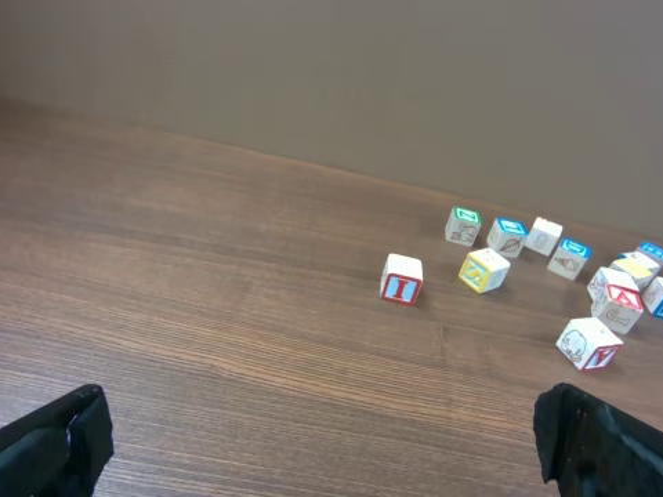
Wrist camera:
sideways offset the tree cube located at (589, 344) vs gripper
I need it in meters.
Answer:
I'd say 0.204 m to the right.
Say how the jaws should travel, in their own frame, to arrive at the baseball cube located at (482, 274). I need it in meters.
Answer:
Shift 0.142 m to the right, 0.135 m down and 0.300 m forward.
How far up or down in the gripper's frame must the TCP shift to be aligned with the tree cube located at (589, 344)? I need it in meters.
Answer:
The gripper's vertical error to the tree cube located at (589, 344), expressed in its own frame, is 0.151 m down.
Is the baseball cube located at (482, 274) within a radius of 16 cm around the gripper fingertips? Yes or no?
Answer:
No.
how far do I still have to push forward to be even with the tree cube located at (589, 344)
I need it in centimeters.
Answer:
Something like 21.4 cm.
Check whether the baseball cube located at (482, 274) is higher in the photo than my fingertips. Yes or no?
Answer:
Yes.
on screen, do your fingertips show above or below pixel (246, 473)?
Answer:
The fingertips appear above pixel (246, 473) in the photo.
